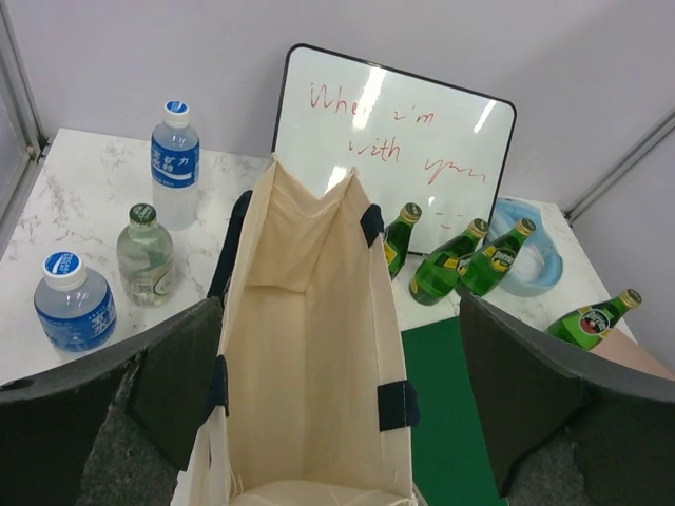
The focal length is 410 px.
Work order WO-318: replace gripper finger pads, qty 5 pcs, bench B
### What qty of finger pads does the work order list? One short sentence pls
The work order lists 5 pcs of gripper finger pads.

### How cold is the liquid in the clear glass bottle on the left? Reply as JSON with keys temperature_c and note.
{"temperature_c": null, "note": "can't tell temperature from a photo"}

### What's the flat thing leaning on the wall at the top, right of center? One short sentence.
It's a whiteboard with red handwriting on it.

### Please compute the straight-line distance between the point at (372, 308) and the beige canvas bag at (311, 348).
7.7 in

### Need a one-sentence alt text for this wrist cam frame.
An open beige bag sits between two dark gripper fingers on a table with assorted bottles and a whiteboard behind it.

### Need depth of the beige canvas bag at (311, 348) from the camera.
22.6 in

